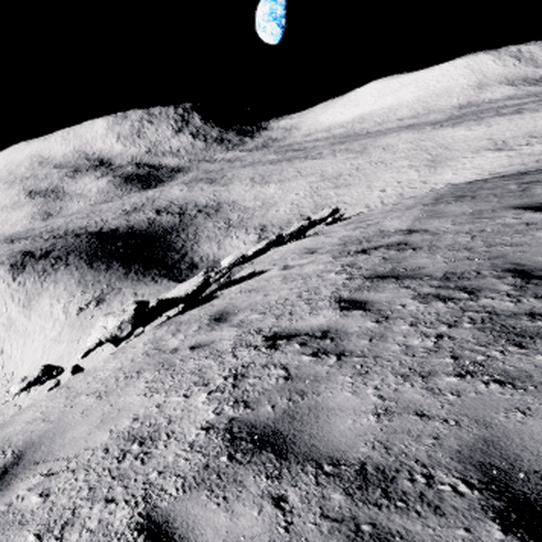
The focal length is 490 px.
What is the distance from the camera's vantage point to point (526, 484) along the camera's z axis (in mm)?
2604

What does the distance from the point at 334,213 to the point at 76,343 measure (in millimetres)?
44449

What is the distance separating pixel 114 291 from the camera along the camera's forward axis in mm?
62509

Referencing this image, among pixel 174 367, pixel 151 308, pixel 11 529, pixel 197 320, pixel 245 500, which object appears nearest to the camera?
pixel 245 500

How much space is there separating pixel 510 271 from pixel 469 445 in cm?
369

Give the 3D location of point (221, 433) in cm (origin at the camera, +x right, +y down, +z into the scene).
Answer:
(-38, 124, 355)

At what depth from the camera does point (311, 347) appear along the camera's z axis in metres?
4.94

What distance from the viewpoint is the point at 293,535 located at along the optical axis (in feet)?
7.95

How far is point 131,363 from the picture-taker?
6.58 meters

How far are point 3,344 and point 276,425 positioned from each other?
65452mm

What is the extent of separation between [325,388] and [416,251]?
458cm

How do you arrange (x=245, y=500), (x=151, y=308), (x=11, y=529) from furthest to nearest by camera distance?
(x=151, y=308) → (x=11, y=529) → (x=245, y=500)

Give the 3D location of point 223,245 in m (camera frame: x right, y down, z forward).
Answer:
(-7.94, -3.56, 77.78)

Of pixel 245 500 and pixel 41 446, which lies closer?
pixel 245 500

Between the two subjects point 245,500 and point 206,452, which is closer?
point 245,500

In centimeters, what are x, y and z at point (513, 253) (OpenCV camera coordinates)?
(305, -15, 694)

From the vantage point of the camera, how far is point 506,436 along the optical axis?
3.04m

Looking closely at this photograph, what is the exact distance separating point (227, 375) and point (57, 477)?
1894mm

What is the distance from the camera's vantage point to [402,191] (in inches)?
3023

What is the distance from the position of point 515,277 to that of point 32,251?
8006cm

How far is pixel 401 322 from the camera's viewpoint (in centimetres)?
521

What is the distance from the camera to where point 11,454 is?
440 centimetres

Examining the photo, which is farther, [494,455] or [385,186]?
[385,186]
